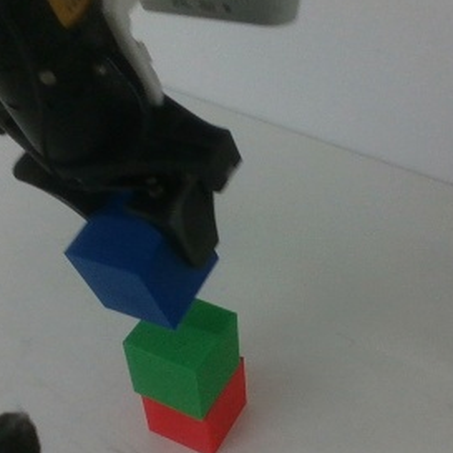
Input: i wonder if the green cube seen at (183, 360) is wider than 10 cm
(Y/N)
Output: N
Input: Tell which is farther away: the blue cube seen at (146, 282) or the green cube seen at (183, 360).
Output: The green cube
